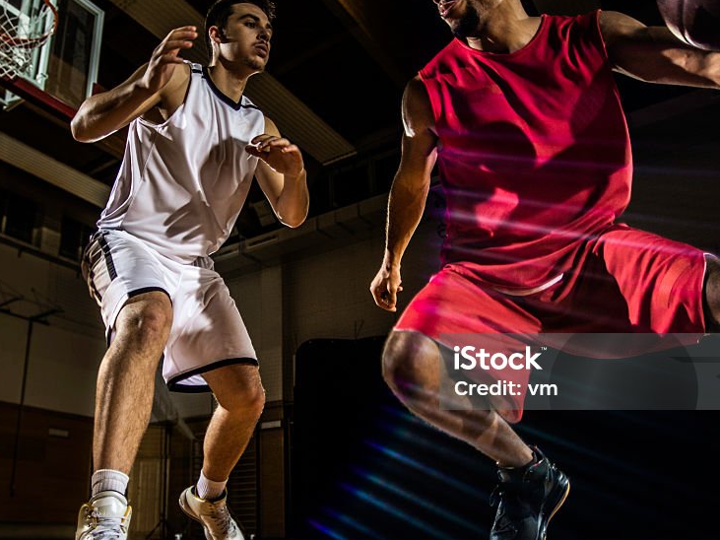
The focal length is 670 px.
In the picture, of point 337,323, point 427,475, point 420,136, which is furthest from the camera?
point 337,323

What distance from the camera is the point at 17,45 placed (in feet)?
13.3

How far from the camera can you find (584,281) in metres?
1.64

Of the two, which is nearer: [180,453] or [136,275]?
[136,275]

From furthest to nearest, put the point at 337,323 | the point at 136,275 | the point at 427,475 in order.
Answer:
the point at 337,323 > the point at 427,475 > the point at 136,275

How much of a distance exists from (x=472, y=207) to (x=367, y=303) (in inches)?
215

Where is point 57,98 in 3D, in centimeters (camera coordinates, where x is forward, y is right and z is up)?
(412, -189, 108)

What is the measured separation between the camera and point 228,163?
211 centimetres

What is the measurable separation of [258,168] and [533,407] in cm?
359

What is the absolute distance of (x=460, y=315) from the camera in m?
1.62

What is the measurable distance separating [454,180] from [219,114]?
2.61ft

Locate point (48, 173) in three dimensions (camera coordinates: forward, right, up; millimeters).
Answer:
(7282, -3442, 1063)

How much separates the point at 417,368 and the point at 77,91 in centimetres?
386

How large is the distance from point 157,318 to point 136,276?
13 cm

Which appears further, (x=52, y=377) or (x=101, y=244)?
(x=52, y=377)

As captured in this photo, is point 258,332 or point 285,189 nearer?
point 285,189

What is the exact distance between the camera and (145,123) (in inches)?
78.7

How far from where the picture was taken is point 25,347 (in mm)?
7830

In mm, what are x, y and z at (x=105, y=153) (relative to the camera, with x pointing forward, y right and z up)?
(7232, -2785, 1280)

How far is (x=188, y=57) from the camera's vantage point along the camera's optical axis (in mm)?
5840

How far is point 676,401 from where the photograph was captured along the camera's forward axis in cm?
462

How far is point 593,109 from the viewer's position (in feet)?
6.14

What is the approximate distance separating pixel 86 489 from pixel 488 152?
809cm
